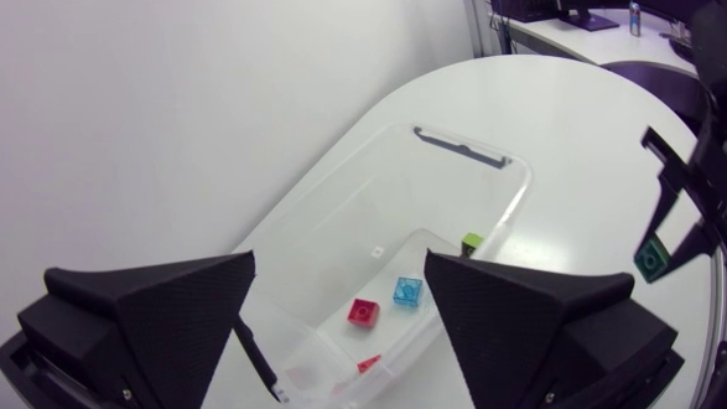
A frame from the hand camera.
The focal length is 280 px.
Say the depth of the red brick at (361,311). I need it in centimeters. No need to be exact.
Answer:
35 centimeters
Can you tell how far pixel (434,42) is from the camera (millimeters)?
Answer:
930 millimeters
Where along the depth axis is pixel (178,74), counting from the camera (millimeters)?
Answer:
351 millimeters
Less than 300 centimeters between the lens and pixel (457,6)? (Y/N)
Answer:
Y
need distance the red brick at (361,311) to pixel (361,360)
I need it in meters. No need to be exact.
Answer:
0.07 meters
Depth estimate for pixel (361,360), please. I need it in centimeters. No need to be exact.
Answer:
32 centimeters
